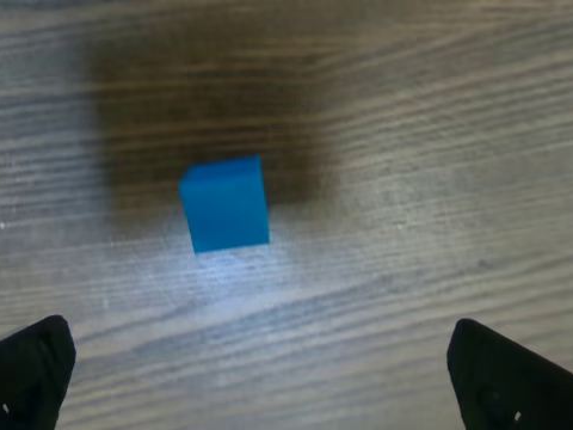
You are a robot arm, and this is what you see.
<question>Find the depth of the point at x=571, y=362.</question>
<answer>Approximately 19.4 centimetres</answer>
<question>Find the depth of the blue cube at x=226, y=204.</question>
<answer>Approximately 12.4 centimetres</answer>
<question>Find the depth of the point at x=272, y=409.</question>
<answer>Approximately 19.0 centimetres</answer>
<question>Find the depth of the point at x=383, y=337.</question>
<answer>Approximately 18.0 centimetres</answer>
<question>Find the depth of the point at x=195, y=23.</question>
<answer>Approximately 13.0 centimetres</answer>
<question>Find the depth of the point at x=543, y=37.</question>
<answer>Approximately 14.2 centimetres</answer>
